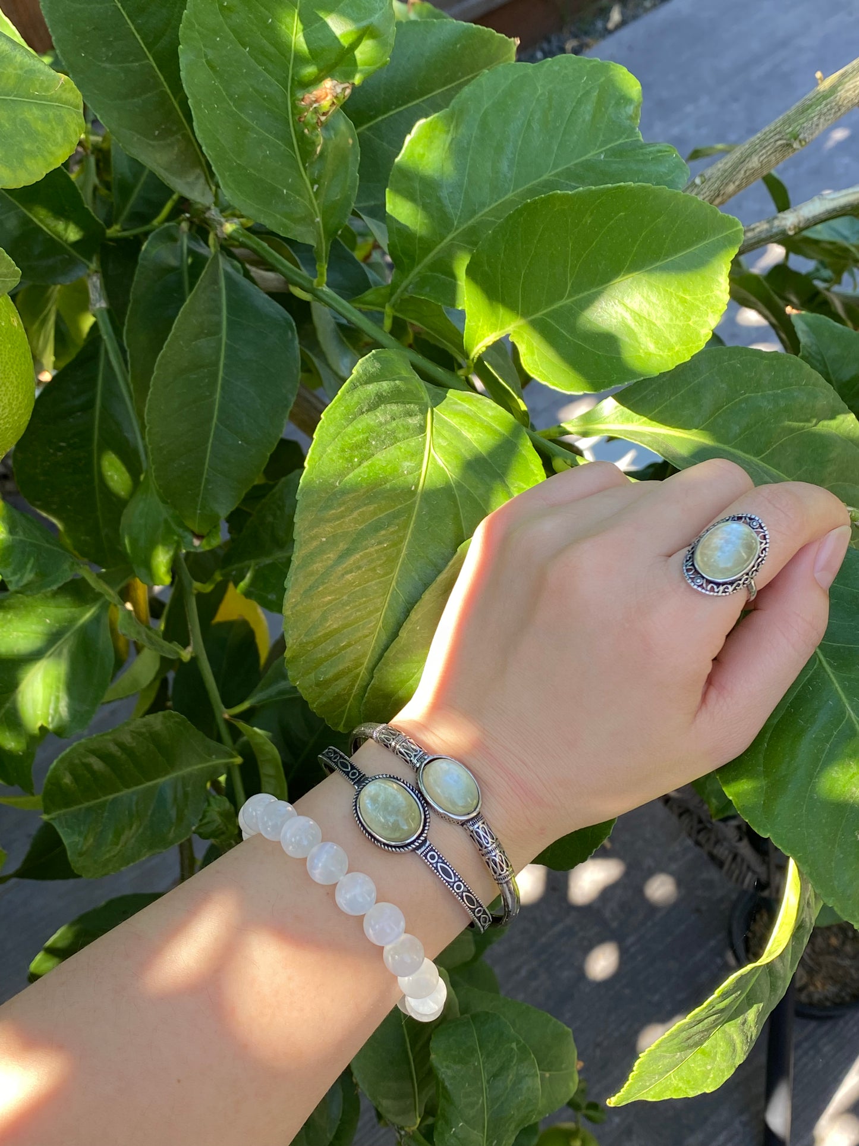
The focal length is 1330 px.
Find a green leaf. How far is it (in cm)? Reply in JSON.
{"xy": [387, 519], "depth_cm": 34.5}
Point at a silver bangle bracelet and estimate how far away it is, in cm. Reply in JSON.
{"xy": [452, 807], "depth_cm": 34.5}
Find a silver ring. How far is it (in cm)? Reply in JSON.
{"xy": [727, 556], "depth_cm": 32.6}
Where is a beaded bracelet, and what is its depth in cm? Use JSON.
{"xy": [353, 900], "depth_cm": 33.3}
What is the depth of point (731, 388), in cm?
37.0
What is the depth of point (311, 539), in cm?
33.6
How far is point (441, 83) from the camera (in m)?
0.44
